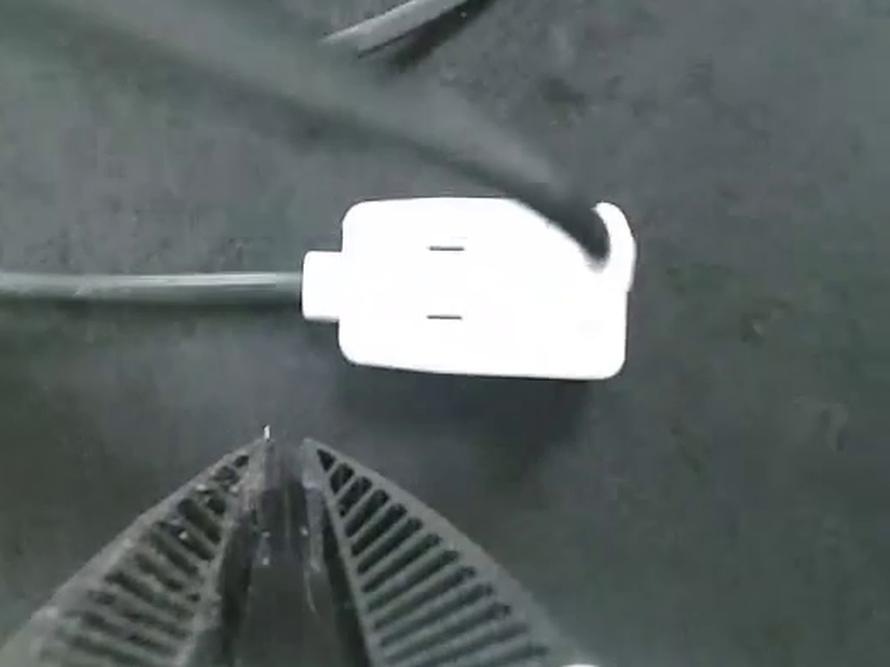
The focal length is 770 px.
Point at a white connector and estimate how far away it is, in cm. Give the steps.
Position in the image: (469, 287)
Edges: (304, 278), (628, 293)
Apparent size = sqrt((628 - 304)^2 + (293 - 278)^2) = 324 px
True size: about 5.5 cm
Distance = focal length * true size / apparent size = 770 * 5.5 / 324 = 13.1 cm
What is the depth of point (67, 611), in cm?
9.0
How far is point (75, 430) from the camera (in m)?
0.152
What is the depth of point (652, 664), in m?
0.146
